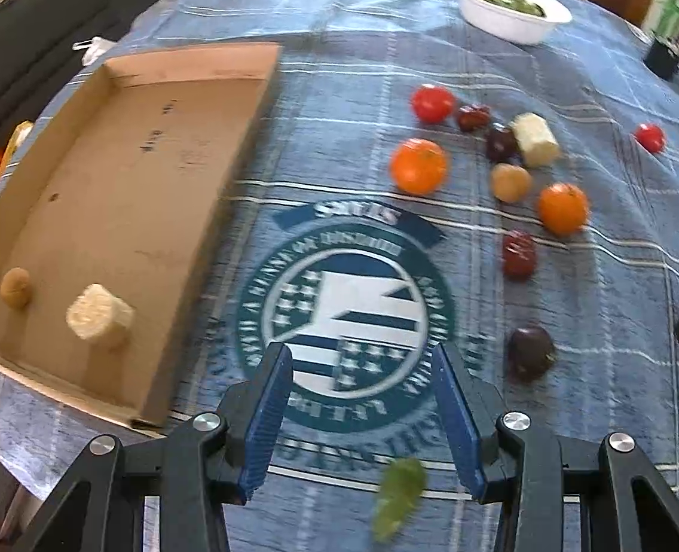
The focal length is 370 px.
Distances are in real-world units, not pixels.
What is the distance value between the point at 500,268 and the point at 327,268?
0.335ft

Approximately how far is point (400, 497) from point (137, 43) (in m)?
0.518

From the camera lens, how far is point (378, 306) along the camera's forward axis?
0.197 metres

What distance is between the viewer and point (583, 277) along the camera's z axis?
0.638 feet

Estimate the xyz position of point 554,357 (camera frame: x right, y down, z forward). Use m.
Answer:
(0.109, 0.043, 0.162)

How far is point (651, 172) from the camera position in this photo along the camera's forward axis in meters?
0.230

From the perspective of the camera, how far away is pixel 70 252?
213 mm

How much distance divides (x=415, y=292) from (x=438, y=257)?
0.089 ft

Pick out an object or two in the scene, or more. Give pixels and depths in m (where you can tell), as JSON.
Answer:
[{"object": "green fruit", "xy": [398, 492], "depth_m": 0.146}, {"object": "black sofa", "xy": [21, 43]}, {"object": "shallow cardboard tray", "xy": [236, 145]}, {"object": "small brown fruit", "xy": [16, 286]}, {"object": "pale chunk", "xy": [98, 316], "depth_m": 0.166}]

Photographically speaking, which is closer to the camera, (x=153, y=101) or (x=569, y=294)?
(x=569, y=294)

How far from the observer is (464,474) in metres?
0.075

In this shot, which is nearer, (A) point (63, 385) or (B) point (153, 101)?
(A) point (63, 385)

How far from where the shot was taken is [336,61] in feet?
1.016

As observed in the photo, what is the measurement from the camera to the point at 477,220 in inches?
8.69

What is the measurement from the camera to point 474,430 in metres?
0.075

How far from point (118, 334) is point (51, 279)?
0.299ft

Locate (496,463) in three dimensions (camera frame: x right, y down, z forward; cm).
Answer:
(3.3, 4.2, 6.8)

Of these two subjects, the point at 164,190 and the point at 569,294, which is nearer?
the point at 569,294
